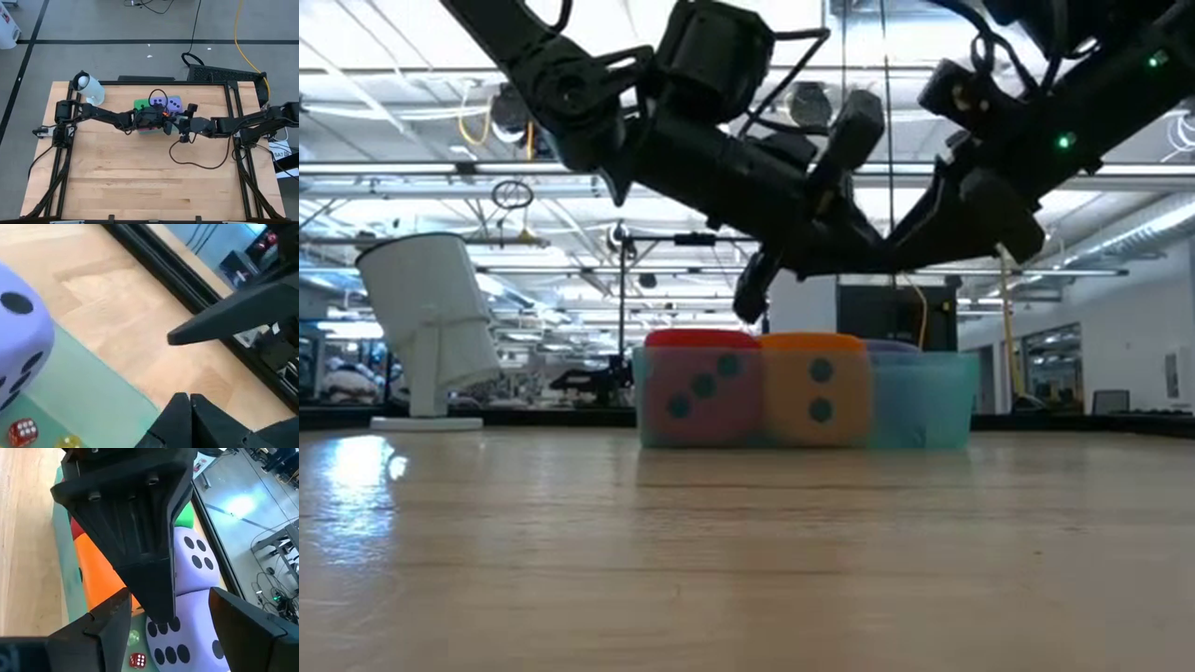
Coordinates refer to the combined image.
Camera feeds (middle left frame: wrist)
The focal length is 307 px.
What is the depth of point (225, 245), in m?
3.17
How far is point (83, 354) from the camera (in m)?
0.19
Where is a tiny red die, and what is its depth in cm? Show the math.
Pixel: (23, 431)
Opposite edges: (18, 419), (26, 445)
Size in the image = sqrt((26 - 18)^2 + (445 - 419)^2) = 27 px
Actual size ≈ 1.7 cm
Distance from the camera = focal length * actual size / size in the image = 307 * 1.7 / 27 = 19.3 cm
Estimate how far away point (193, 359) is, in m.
0.36
